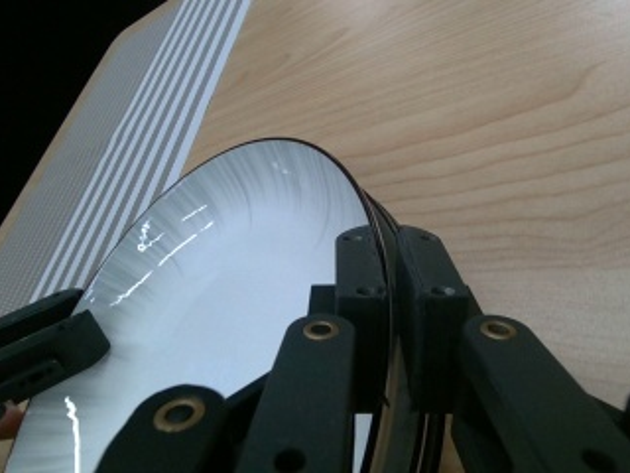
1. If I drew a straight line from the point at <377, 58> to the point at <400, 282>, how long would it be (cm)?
~19 cm
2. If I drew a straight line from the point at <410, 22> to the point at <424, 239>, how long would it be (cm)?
~19 cm
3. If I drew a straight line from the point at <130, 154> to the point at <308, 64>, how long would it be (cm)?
~20 cm
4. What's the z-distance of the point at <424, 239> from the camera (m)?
The camera is 0.10 m from the point at <424, 239>.
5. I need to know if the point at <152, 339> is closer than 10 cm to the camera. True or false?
false
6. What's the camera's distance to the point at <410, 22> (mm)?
About 239 mm from the camera.
